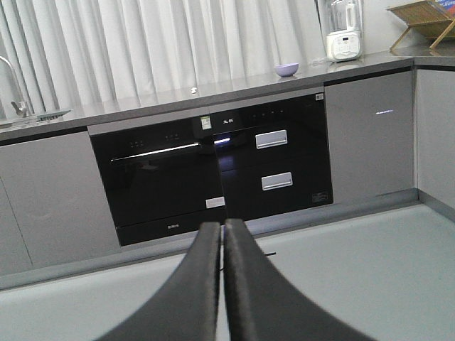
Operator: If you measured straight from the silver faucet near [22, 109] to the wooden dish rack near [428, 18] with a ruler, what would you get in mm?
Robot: 2406 millimeters.
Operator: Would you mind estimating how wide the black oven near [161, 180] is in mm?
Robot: 570 millimeters.
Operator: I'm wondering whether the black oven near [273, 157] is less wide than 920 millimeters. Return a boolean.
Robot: True
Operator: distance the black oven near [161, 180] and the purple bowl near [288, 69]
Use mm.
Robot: 870 millimeters.
